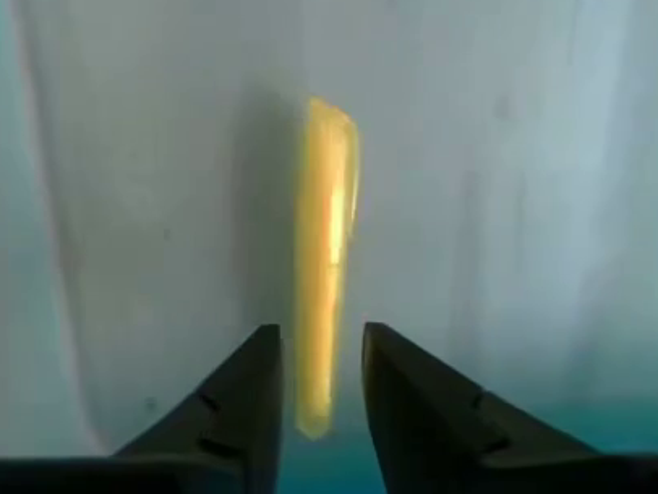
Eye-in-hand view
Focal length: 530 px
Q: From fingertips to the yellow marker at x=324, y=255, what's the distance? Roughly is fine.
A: The gap is 1 inch.
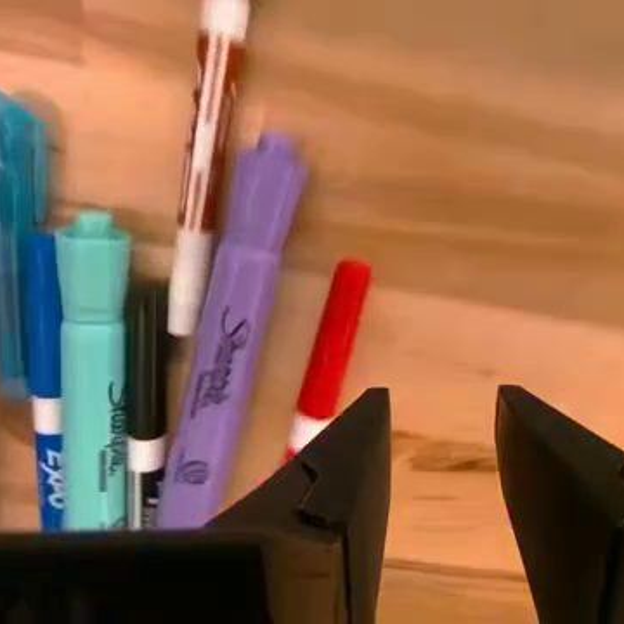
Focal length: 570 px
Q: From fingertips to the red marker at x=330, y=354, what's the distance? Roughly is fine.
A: The gap is 2 inches.
